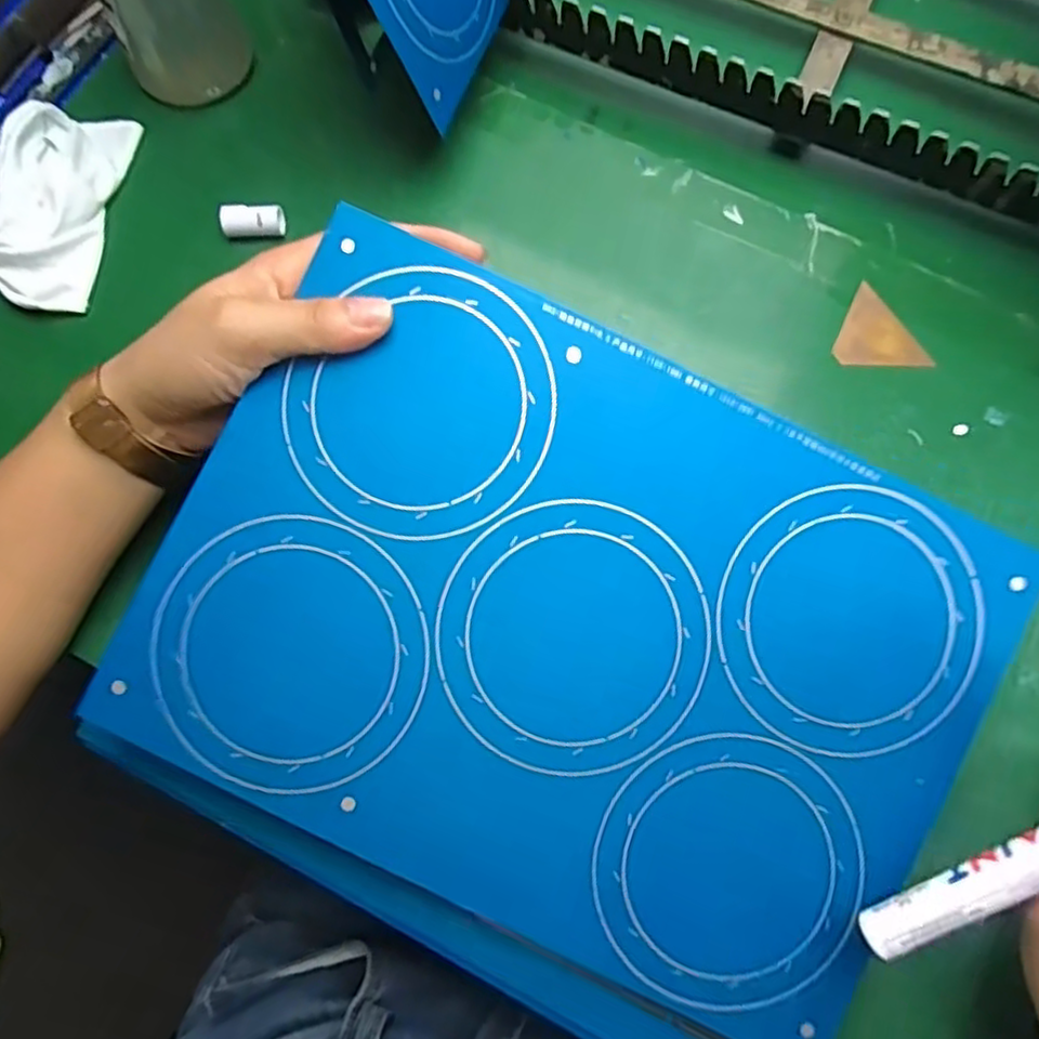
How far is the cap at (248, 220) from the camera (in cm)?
37.1
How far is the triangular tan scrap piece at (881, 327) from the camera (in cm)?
36.3
